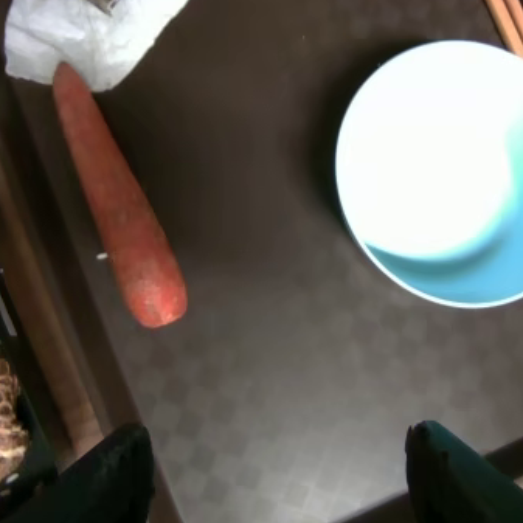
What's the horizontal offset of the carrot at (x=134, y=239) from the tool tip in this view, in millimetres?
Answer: left 65 mm
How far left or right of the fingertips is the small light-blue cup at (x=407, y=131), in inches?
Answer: right 2.6 in
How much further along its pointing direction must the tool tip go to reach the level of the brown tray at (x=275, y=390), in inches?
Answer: about 5.1 in
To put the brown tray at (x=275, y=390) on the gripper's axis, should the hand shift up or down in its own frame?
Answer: down
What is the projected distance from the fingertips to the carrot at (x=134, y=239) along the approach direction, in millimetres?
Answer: about 136 mm
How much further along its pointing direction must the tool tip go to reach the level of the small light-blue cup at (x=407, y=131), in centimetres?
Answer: about 19.9 cm
